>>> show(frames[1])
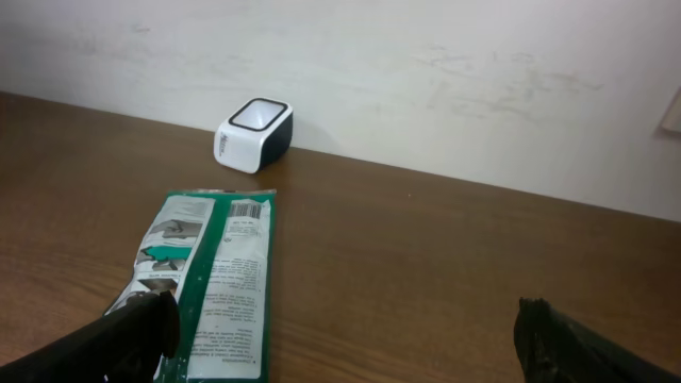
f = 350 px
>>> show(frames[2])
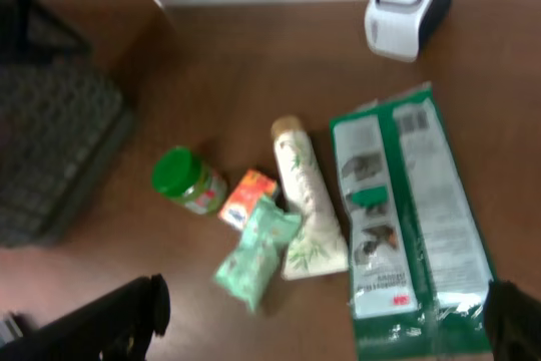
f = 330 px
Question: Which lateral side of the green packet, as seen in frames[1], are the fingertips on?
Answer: right

